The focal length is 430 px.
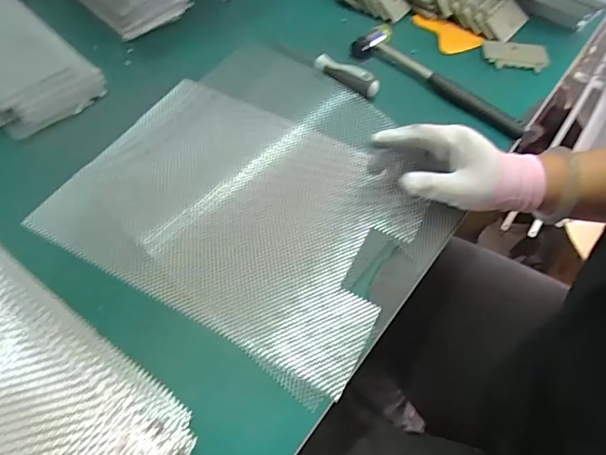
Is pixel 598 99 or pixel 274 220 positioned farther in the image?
pixel 598 99

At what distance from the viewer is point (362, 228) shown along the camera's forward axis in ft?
1.394

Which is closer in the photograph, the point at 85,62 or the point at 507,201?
the point at 507,201

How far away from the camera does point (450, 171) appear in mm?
410

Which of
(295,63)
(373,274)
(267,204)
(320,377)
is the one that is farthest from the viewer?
(295,63)

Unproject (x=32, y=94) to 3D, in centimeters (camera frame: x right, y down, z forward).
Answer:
(-27.9, -13.7, 44.8)

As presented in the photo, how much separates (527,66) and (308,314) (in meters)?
0.467

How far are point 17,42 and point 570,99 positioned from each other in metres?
0.934

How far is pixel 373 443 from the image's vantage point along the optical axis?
445 millimetres

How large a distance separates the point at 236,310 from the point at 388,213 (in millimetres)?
177

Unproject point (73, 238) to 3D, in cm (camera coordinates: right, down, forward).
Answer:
(-21.8, 1.0, 41.4)

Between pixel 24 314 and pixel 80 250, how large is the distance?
70 millimetres

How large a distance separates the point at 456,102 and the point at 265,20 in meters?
0.293

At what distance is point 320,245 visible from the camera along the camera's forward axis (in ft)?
1.373

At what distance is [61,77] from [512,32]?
593 millimetres

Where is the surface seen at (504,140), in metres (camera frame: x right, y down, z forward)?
(0.238, -0.103, 0.503)

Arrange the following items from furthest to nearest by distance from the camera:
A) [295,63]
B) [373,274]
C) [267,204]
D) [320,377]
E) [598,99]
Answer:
[598,99]
[295,63]
[267,204]
[373,274]
[320,377]

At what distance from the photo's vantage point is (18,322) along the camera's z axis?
349 millimetres

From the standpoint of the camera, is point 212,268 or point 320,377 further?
point 212,268

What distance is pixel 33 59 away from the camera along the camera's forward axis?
18.14 inches

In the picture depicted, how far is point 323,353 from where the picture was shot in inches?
13.91

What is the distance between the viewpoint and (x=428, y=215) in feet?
1.406

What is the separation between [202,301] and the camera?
0.375 m
